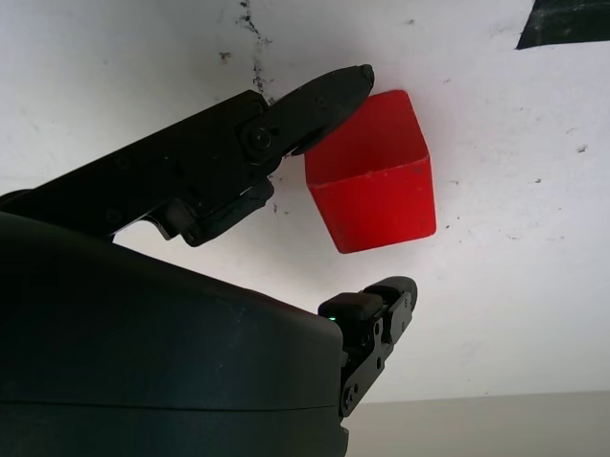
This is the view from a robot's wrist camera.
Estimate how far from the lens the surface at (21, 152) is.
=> 189 mm
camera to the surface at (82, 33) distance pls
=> 142 mm
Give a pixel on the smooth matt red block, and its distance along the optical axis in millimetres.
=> (374, 174), 133 mm
